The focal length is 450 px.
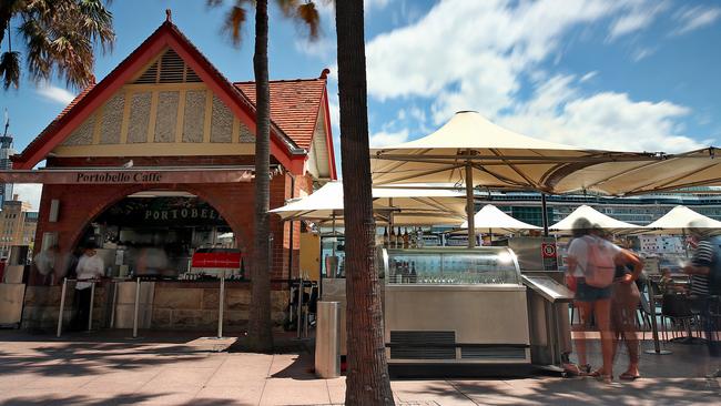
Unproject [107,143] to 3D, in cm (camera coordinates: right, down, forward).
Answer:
(-606, -142, 1083)

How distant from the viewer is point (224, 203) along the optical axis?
10.3m

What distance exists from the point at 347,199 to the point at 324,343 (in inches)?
106

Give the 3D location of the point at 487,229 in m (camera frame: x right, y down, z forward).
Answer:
(4.68, 0.96, 16.69)

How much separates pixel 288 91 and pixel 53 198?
22.3ft

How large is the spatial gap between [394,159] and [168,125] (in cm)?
647

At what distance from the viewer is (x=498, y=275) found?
602 centimetres

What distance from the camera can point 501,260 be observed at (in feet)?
20.1

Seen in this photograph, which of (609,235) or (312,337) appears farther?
(312,337)

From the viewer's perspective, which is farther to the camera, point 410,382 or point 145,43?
point 145,43

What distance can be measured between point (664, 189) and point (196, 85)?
1055 cm

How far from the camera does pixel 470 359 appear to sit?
5.74 m

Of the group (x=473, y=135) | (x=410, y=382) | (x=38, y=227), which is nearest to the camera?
(x=410, y=382)

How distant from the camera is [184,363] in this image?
652 centimetres

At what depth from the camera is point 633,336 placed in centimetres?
552

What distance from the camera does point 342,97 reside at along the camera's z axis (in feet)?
13.0

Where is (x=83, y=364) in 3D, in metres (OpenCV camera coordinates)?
(-3.88, 2.26, 6.36)

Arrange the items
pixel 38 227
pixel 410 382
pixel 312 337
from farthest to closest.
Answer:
pixel 38 227
pixel 312 337
pixel 410 382

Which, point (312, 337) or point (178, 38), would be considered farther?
point (178, 38)

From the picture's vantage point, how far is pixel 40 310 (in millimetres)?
10195

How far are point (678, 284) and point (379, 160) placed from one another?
6.95 meters

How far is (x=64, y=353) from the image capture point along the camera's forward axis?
7.20 meters

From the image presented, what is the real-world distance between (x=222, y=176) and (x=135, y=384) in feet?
14.9
